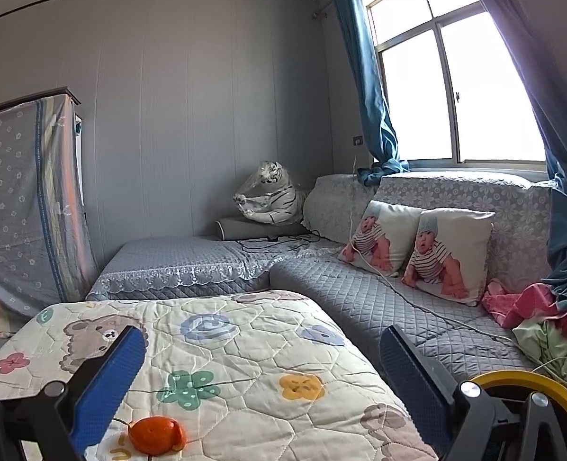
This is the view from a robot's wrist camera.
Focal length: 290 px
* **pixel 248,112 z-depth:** 243.1 cm
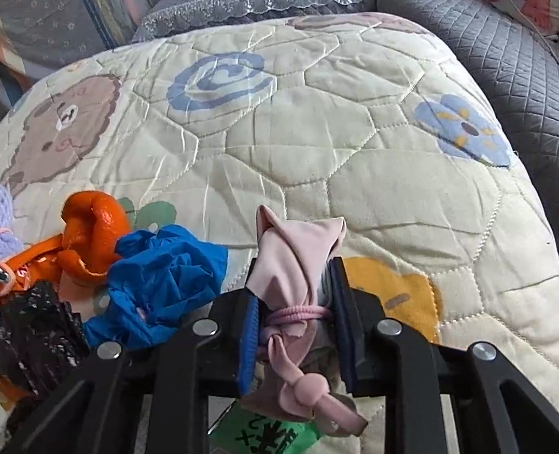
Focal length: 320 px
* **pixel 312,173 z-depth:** 19.4 cm
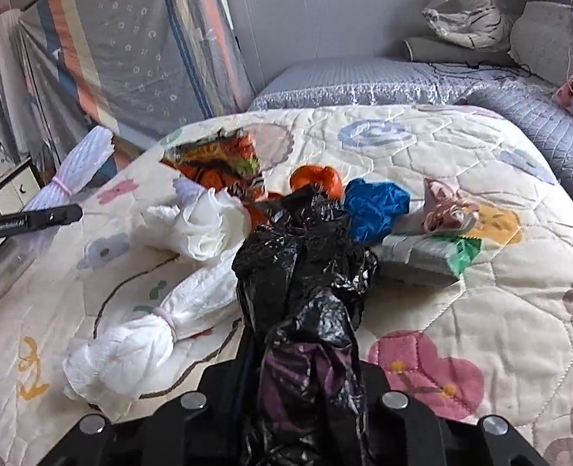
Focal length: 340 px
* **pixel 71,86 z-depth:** 186.1 cm
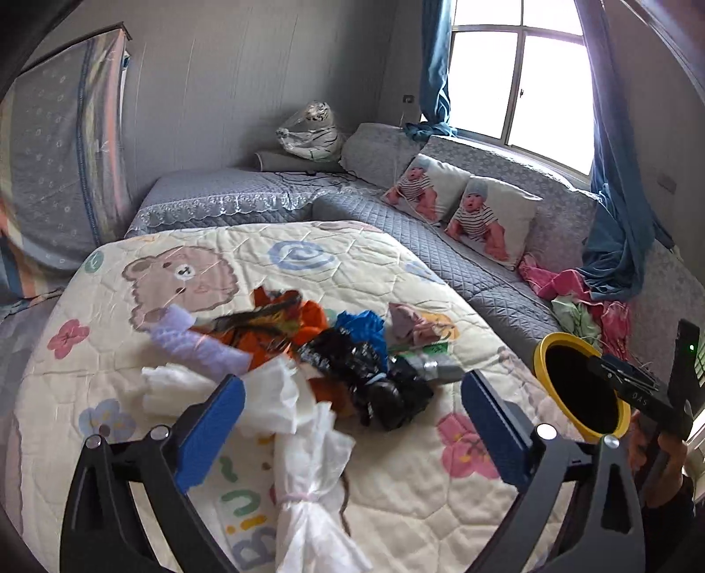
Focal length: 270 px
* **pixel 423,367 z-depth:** 25.9 cm
